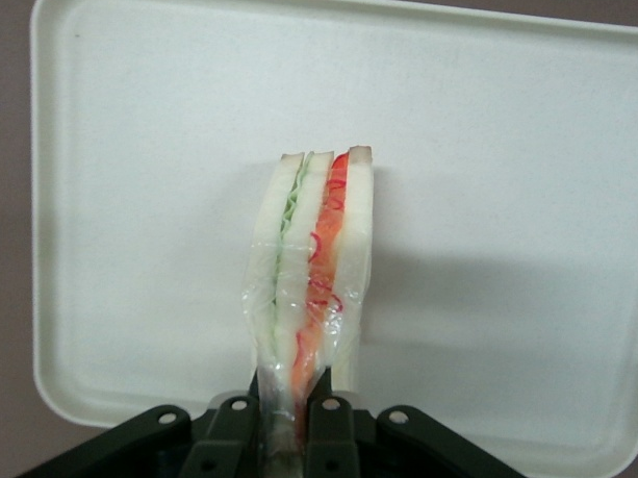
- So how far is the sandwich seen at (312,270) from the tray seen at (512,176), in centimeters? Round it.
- I get 15 cm.
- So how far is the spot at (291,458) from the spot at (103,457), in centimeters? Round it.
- I get 5 cm.
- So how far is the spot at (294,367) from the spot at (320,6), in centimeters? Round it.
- I get 19 cm.
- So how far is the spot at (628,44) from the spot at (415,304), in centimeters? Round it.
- I get 19 cm.
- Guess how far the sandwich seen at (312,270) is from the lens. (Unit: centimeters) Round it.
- Roughly 14 cm.
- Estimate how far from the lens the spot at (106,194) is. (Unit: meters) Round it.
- It's about 0.25 m away.
